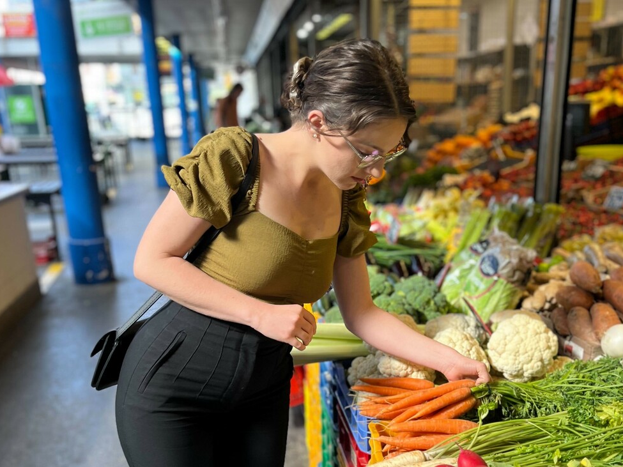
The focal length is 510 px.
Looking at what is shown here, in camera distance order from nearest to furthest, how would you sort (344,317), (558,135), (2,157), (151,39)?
1. (344,317)
2. (558,135)
3. (2,157)
4. (151,39)

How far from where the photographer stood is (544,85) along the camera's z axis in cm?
332

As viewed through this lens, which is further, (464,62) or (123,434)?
(464,62)

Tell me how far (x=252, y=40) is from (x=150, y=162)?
21.2 ft

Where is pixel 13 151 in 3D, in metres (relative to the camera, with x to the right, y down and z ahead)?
(-5.50, -1.51, 9.48)

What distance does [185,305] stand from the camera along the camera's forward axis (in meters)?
1.21

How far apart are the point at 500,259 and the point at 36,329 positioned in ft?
13.1

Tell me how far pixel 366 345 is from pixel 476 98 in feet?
22.9

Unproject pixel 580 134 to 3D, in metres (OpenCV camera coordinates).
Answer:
(2.50, -0.92, 4.64)

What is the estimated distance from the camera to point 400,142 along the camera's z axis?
48.4 inches

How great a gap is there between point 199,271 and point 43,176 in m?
14.5

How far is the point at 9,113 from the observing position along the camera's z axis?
20867mm

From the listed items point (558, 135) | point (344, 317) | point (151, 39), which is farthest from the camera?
point (151, 39)

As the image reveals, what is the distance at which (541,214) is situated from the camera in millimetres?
3074

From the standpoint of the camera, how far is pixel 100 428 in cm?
304

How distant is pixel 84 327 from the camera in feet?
14.7

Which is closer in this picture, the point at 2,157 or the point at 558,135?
the point at 558,135

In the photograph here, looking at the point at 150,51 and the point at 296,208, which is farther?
the point at 150,51

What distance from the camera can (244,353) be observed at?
1245 millimetres

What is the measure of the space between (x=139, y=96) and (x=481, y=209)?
34925 millimetres

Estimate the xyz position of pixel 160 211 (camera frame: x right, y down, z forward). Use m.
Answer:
(-0.35, -0.05, 1.18)

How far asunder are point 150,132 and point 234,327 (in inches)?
1350

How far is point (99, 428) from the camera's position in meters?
3.04
